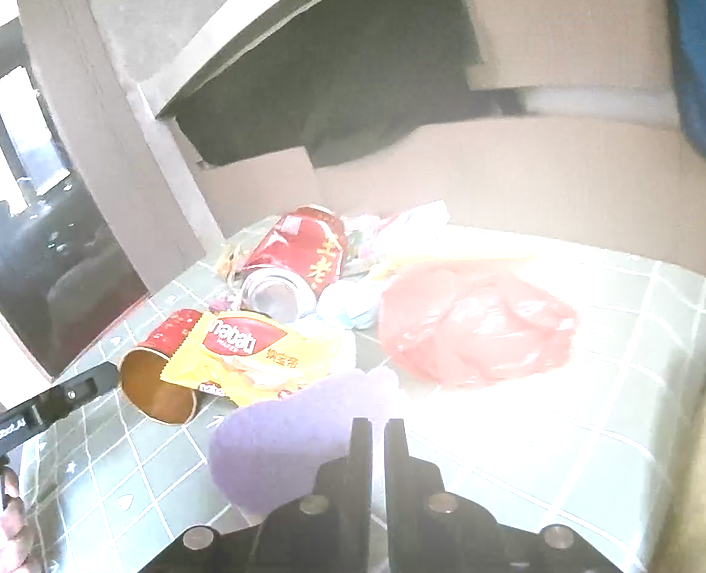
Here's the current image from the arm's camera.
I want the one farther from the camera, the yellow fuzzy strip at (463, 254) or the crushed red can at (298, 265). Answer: crushed red can
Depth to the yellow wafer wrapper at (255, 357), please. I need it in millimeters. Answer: 215
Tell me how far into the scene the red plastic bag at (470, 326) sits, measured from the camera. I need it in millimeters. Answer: 175
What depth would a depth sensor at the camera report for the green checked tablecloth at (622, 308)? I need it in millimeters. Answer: 209
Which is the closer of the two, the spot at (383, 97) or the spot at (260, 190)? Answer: spot at (383, 97)
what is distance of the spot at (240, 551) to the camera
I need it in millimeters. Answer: 62
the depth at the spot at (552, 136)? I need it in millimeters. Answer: 254
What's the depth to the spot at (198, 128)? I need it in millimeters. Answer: 638
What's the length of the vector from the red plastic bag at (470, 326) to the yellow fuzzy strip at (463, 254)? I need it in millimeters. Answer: 46
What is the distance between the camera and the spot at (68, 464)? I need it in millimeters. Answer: 260
